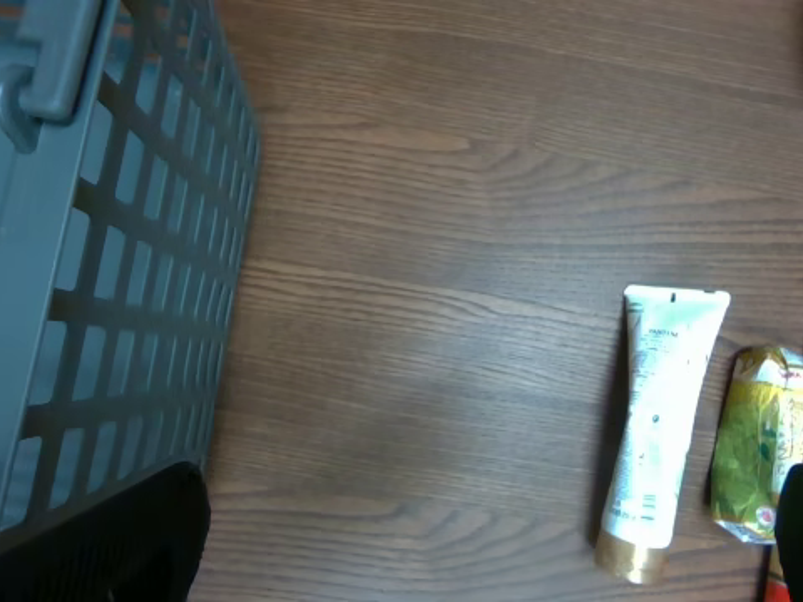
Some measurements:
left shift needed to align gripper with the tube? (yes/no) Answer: no
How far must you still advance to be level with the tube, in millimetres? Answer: ~282 millimetres
